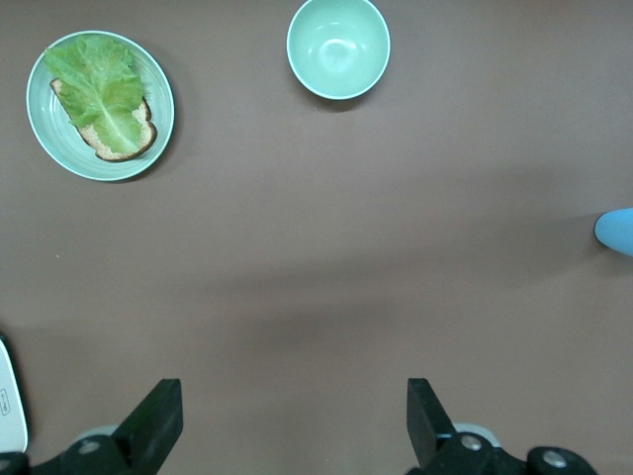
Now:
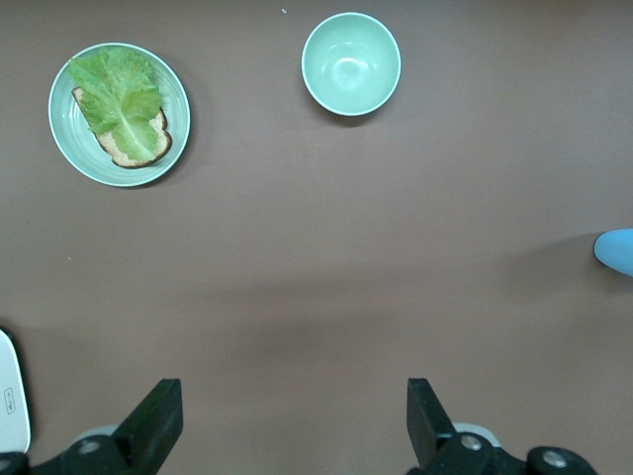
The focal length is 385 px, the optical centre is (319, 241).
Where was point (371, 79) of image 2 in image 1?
[360, 61]
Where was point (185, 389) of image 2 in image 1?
[185, 388]
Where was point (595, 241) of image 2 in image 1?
[596, 222]
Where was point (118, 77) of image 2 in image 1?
[97, 67]
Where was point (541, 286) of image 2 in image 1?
[541, 270]
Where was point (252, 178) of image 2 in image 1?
[241, 168]
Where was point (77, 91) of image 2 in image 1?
[56, 83]
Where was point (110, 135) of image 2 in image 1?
[92, 127]
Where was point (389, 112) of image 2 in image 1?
[380, 94]
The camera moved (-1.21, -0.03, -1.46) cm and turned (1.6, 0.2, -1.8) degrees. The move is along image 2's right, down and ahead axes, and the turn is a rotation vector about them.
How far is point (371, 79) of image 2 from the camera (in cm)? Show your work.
Match in image 1: (360, 61)
Lens distortion: small
Corrected for the turn = (360, 61) rotated by (-1.6, -0.2, 1.8) degrees = (364, 75)
Disparity in x = 364 - 371 = -7 px, too small to triangulate
Depth ≈ 55.6 cm
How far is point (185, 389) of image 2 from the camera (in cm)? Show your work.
Match in image 1: (185, 388)
Lens distortion: small
Corrected for the turn = (185, 388) rotated by (-1.6, -0.2, 1.8) degrees = (177, 396)
Disparity in x = 177 - 185 = -8 px, too small to triangulate
Depth ≈ 62.4 cm
